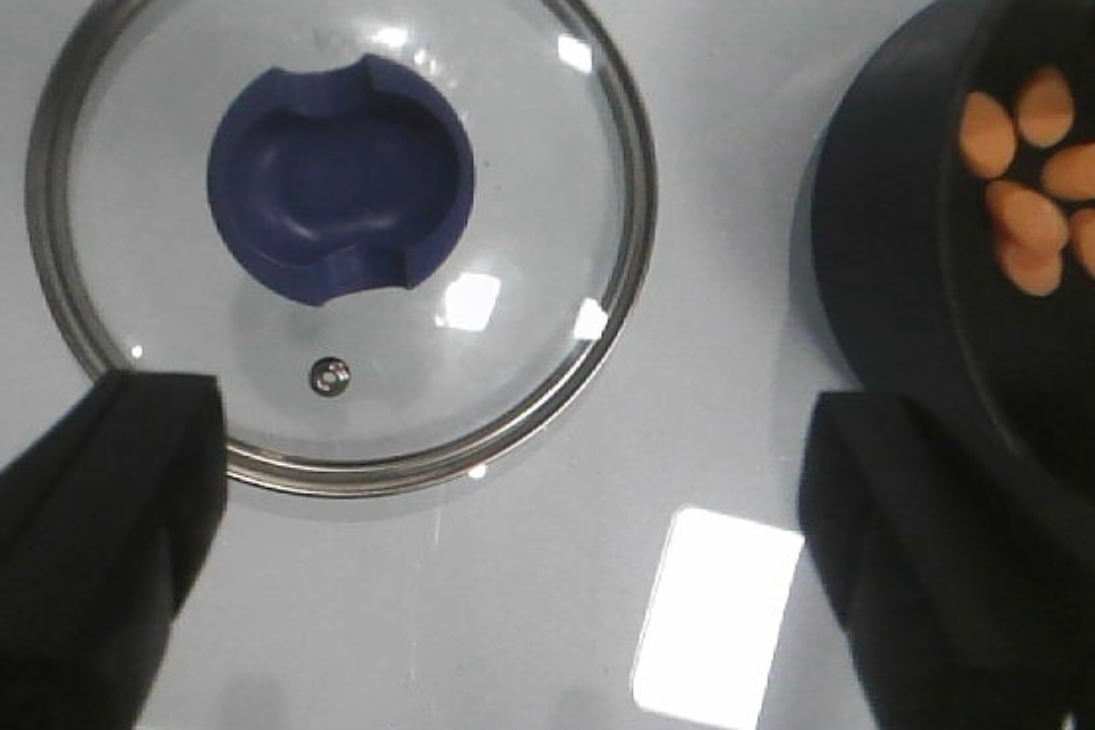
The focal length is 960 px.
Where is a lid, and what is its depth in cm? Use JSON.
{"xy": [340, 172], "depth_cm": 23.0}
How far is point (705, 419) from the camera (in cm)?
28.8
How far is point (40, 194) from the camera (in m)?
0.267
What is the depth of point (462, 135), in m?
0.225
